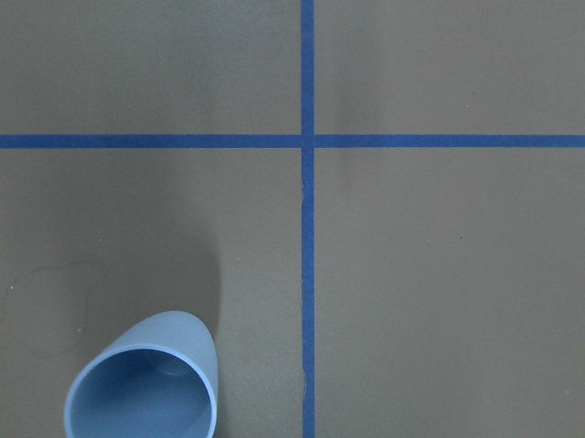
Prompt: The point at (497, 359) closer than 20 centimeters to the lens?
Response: no

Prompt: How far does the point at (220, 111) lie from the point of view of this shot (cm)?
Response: approximately 31.4 centimeters

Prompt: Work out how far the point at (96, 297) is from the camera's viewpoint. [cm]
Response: approximately 31.7 centimeters

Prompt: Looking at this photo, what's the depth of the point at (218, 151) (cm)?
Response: approximately 31.7 centimeters

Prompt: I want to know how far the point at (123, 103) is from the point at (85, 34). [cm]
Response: approximately 5.5 centimeters

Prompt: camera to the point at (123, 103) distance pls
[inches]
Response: approximately 12.1 inches

